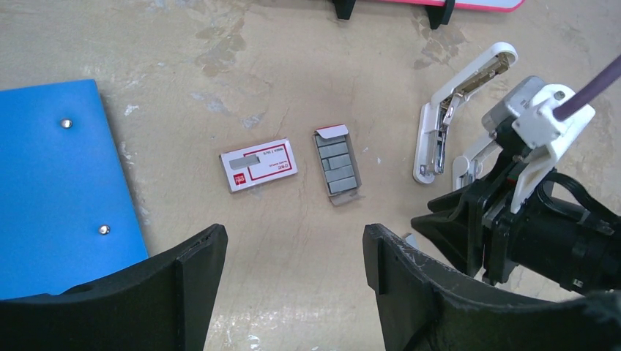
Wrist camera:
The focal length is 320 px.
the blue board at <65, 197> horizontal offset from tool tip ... left 0.182 metres
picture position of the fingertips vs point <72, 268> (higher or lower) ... higher
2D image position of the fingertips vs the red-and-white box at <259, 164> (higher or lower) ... lower
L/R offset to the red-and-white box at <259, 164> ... left 0.045 metres
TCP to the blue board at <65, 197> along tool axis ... 0.068 metres
